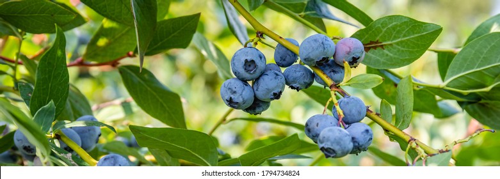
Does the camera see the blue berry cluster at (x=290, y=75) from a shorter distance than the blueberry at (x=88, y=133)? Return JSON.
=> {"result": true}
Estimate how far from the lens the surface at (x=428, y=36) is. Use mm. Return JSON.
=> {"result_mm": 332}
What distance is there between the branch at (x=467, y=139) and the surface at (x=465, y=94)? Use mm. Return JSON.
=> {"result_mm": 122}
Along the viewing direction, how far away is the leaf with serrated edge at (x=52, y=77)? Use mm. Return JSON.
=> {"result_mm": 324}
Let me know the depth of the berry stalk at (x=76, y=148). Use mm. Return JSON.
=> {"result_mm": 325}
